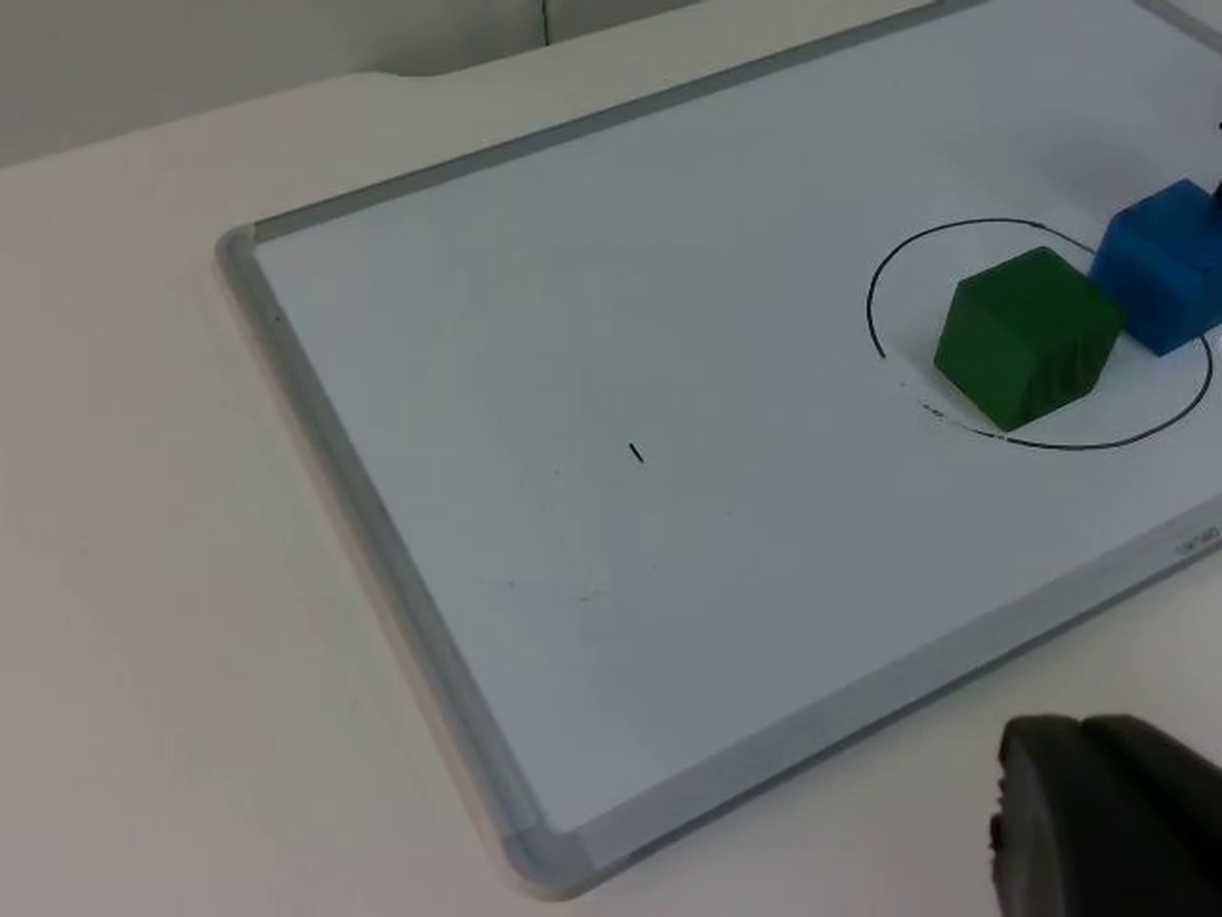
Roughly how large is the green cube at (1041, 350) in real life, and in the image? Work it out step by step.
Physical size ≈ 7.6 cm
Edge pixels: (967, 280), (1088, 394)
Size in pixels = √((1088 − 967)² + (394 − 280)²) = 166 px
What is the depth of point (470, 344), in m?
0.556
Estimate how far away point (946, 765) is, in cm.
41.3
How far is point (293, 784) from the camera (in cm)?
41.5
